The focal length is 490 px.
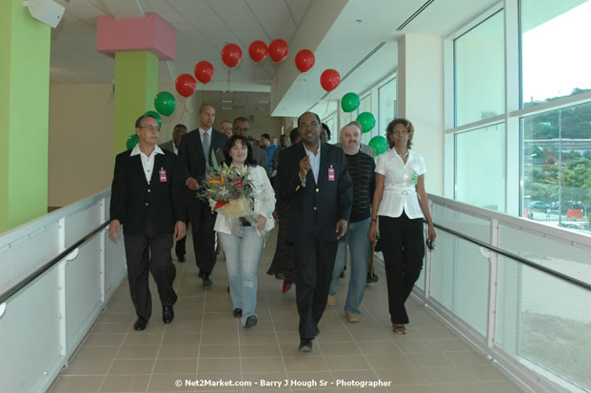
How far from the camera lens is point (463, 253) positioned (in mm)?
4040

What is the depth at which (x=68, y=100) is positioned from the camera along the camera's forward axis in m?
16.6

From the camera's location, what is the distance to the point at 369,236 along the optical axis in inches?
162

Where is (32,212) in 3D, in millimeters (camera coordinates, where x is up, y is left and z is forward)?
(-124, 2012, 3791)

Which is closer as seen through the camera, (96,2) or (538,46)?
(538,46)

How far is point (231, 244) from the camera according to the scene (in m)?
4.15

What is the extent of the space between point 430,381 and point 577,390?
0.87 metres

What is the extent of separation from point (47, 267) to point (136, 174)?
1321 millimetres

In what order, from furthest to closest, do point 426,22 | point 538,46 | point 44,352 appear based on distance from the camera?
point 426,22, point 538,46, point 44,352

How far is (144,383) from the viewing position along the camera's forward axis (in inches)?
120

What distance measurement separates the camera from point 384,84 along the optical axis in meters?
11.1

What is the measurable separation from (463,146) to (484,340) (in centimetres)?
402

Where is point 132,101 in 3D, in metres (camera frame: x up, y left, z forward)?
(1.78, 3.04, 9.24)

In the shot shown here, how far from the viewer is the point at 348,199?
362cm

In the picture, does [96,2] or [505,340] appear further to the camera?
[96,2]

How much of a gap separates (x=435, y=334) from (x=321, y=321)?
972 millimetres

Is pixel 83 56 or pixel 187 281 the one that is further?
pixel 83 56

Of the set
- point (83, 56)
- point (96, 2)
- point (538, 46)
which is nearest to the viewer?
point (538, 46)

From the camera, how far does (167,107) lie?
8.24 metres

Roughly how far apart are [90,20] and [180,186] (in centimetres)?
700

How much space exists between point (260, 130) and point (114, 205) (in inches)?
954

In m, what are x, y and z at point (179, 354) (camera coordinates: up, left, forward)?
(-1.13, 0.83, 3.54)

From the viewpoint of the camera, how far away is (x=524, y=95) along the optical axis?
5.61 meters
